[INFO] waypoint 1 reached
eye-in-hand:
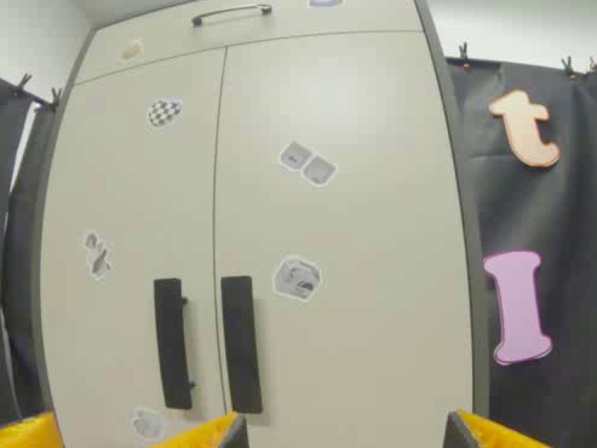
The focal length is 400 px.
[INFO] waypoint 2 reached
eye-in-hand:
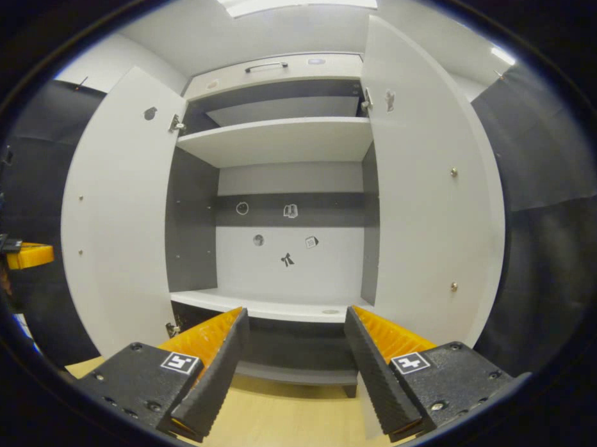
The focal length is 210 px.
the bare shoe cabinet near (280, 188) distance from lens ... 12.0 in
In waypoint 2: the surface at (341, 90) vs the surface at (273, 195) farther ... the surface at (273, 195)
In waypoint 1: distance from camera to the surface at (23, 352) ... 34.3 in
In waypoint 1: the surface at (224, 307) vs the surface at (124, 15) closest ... the surface at (224, 307)
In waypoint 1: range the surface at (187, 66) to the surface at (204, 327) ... 15.1 in
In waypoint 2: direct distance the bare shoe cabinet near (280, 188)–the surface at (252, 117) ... 5.4 in
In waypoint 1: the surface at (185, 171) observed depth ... 16.9 in
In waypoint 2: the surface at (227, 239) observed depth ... 12.4 in
